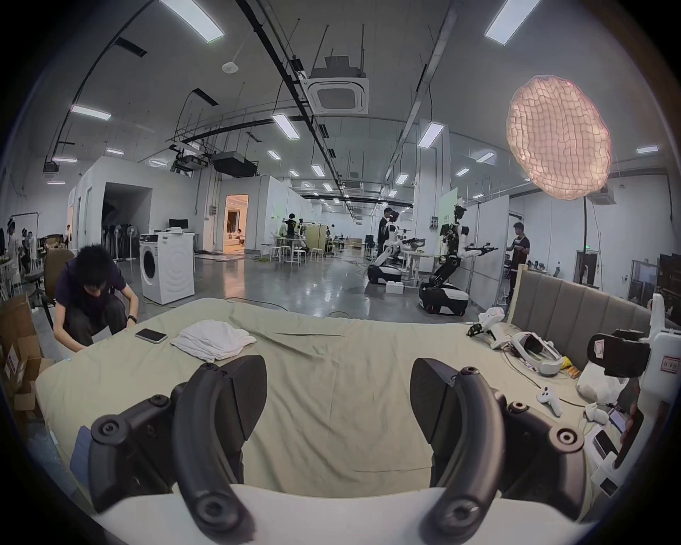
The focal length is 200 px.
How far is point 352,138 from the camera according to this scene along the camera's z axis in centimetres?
586.0

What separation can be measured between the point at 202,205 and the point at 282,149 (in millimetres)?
3496

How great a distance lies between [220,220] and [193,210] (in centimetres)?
113.0

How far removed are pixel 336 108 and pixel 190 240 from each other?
3184 mm

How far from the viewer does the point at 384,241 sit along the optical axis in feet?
13.515

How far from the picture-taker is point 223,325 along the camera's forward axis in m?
0.682

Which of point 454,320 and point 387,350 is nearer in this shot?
point 387,350

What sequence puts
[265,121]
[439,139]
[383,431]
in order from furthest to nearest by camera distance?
1. [439,139]
2. [265,121]
3. [383,431]

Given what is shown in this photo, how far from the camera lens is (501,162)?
4833 millimetres

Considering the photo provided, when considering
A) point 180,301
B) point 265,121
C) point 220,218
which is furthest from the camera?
point 220,218

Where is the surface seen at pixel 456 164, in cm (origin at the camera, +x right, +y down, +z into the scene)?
(398.1, -372.7, 552.8)

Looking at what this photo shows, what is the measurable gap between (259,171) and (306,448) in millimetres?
8200

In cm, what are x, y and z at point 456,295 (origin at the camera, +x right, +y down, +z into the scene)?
(156.2, 30.2, 242.8)

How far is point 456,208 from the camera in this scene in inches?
97.03

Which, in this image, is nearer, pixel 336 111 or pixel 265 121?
pixel 336 111

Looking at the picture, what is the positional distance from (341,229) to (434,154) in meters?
4.033

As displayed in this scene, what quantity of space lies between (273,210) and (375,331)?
6.878 m

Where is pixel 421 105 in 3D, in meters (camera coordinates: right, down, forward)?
(2.107, -4.392, 3.795)

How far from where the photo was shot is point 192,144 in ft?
14.722

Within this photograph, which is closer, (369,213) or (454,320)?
(454,320)

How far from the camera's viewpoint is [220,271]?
13.308 ft

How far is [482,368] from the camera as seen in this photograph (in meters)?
0.569

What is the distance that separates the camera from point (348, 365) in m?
0.607
